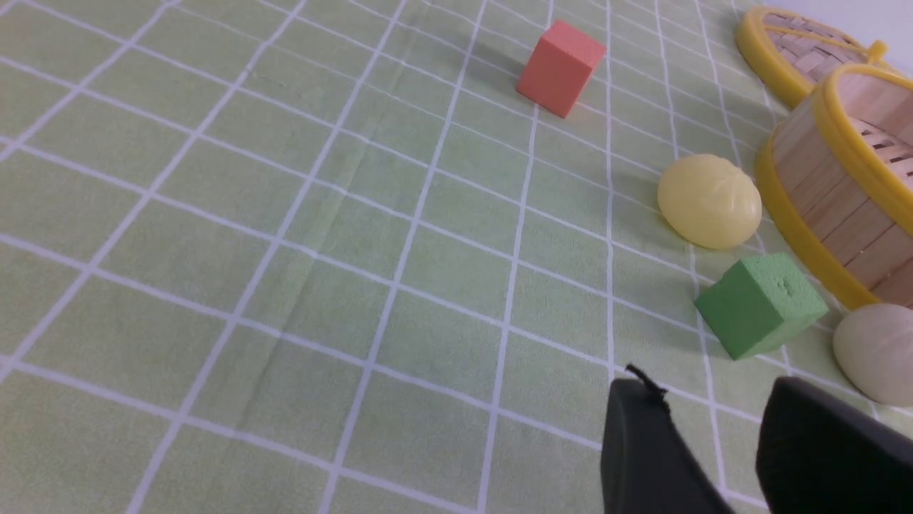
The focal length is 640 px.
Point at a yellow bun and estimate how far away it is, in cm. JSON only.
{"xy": [709, 201], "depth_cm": 32.9}
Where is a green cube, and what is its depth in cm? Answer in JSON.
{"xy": [760, 305], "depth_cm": 28.4}
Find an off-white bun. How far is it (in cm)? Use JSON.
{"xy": [873, 353], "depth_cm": 30.7}
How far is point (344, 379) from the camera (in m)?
0.218
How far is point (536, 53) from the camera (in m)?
0.364
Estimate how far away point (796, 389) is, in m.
0.111
